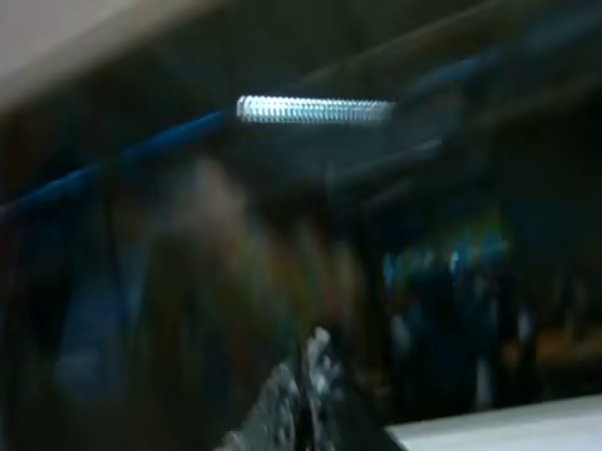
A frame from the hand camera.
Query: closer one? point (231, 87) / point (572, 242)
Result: point (572, 242)
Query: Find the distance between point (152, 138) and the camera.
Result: 82.1 centimetres
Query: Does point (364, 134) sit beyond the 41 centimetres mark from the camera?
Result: yes
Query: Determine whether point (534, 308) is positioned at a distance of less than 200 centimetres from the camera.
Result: yes
